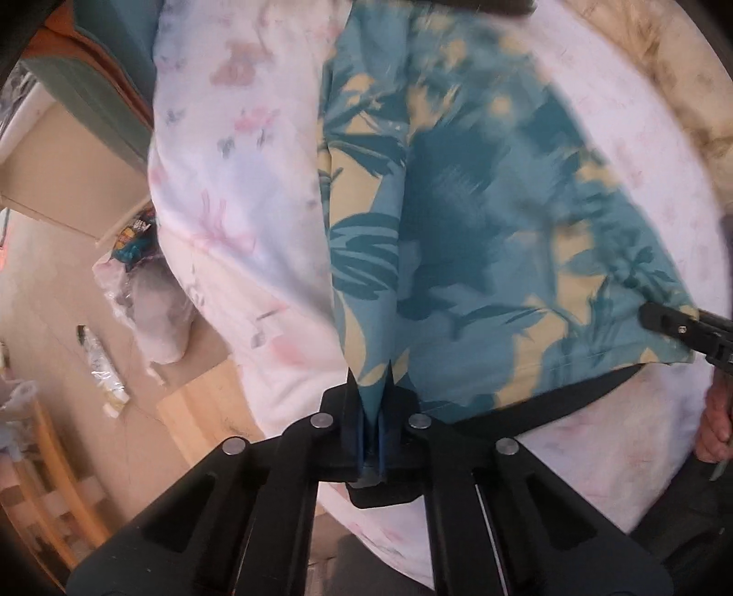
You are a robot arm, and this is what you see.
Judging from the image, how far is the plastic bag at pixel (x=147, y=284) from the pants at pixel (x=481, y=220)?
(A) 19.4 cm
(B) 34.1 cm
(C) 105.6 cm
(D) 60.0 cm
D
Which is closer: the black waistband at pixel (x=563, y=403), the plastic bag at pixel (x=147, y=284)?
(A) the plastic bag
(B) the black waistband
B
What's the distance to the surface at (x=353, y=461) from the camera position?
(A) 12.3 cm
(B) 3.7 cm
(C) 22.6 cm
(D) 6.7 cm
D
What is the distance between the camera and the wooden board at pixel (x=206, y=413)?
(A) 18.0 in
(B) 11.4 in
A
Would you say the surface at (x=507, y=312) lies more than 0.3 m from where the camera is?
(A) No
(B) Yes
A
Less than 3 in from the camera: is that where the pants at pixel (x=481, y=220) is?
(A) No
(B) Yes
A
